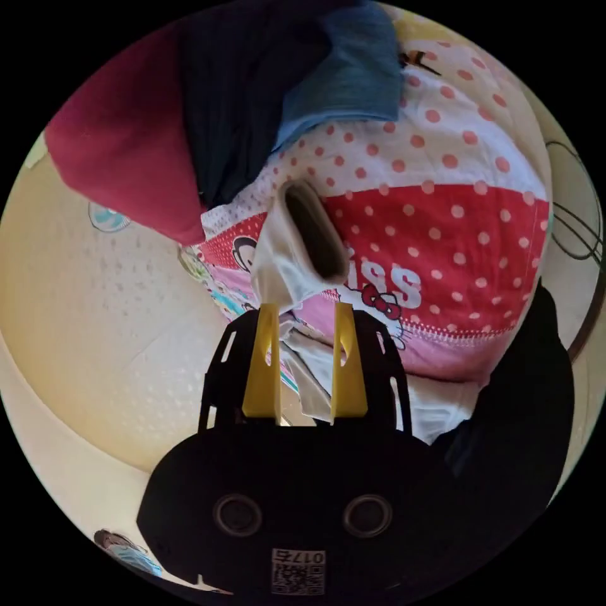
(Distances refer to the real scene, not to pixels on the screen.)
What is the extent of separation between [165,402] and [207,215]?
233.6 centimetres

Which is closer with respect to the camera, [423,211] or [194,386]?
[423,211]

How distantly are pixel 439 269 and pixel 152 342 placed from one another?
211.5 cm

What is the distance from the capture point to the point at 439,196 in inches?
3.48

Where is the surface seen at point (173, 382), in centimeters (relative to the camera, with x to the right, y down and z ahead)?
(-153.4, 85.1, 163.4)

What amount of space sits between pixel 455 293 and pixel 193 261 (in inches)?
51.89

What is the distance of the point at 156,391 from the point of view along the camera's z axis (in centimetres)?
151.0

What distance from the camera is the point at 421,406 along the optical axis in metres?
0.20

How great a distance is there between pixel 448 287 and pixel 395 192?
0.300 feet

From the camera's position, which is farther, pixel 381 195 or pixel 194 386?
pixel 194 386

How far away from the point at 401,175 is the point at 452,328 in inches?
5.76

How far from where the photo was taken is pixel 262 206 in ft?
0.82

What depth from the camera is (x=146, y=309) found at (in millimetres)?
1274

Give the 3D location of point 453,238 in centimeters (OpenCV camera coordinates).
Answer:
(11.2, -5.3, 9.8)

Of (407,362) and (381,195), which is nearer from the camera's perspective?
(381,195)

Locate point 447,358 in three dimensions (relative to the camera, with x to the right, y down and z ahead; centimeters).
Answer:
(16.6, 5.7, 16.0)

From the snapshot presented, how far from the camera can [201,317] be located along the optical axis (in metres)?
1.67

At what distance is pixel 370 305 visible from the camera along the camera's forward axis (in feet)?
0.67

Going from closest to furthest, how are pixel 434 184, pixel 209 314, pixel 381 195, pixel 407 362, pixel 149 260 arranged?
pixel 434 184, pixel 381 195, pixel 407 362, pixel 149 260, pixel 209 314

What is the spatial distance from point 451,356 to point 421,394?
7.5 cm

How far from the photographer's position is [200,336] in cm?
171.7

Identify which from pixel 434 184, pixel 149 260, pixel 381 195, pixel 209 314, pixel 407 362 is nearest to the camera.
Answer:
pixel 434 184

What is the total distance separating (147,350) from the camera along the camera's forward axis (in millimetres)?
1366
